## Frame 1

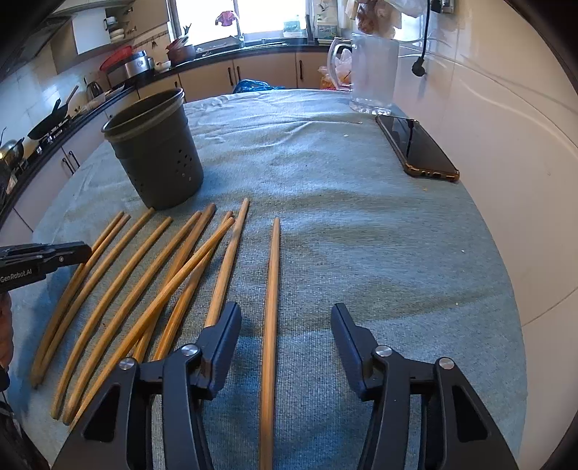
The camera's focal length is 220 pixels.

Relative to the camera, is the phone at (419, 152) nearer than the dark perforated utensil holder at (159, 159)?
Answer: No
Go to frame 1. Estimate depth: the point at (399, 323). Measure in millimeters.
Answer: Roughly 121 mm
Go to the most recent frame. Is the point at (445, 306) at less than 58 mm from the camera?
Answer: No
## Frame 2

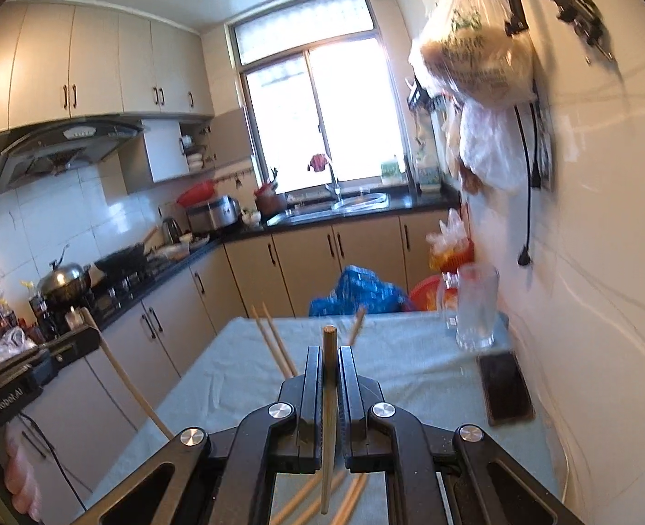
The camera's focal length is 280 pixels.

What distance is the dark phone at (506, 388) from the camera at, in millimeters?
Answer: Roughly 353 mm
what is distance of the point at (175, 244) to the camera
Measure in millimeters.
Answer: Roughly 1629 mm
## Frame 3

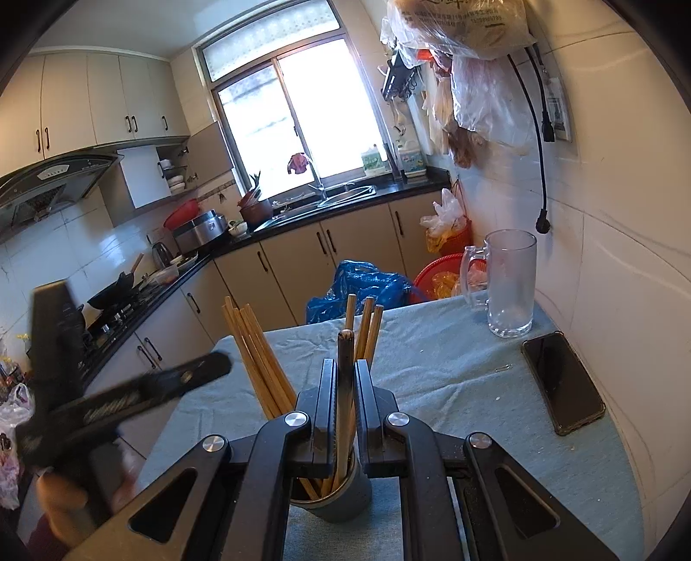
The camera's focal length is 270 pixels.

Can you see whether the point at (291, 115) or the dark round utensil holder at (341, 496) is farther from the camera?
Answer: The point at (291, 115)
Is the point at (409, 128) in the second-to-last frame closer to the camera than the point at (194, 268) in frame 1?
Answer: No
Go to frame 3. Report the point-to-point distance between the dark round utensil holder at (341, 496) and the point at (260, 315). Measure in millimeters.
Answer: Roughly 1607 mm
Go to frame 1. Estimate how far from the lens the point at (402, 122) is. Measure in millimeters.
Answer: Roughly 274 mm
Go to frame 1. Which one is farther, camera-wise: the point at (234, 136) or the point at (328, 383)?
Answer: The point at (234, 136)
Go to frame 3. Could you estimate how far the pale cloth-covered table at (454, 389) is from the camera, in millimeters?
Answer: Roughly 314 mm
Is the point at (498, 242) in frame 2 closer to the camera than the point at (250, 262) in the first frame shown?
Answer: No
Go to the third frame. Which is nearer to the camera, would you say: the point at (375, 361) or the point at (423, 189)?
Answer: The point at (375, 361)
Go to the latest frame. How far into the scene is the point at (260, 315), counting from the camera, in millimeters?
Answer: Roughly 1686 mm
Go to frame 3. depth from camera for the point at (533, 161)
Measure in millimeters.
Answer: Roughly 408 mm
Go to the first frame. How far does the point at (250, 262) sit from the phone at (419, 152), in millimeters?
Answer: Roughly 243 mm
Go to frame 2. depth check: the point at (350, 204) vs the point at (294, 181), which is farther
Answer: The point at (294, 181)
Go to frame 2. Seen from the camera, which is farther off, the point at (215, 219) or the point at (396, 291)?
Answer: The point at (215, 219)
